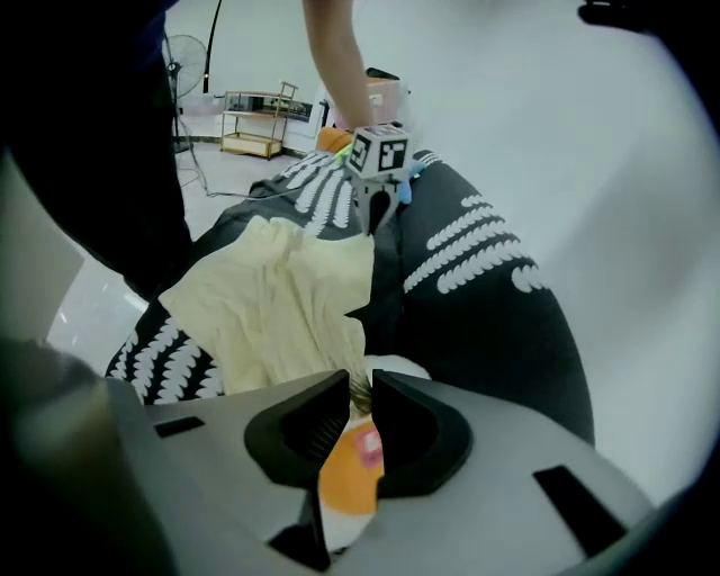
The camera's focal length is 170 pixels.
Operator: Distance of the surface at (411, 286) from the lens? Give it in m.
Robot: About 0.42 metres from the camera.
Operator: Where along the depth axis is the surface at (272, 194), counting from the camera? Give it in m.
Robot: Somewhere near 0.49 metres.
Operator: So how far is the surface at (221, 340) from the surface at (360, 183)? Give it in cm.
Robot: Just about 35 centimetres.
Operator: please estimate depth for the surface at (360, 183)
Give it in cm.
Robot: Roughly 27 centimetres.
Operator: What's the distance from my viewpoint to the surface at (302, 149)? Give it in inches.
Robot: About 63 inches.
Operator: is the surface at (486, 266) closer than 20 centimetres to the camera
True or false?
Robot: False
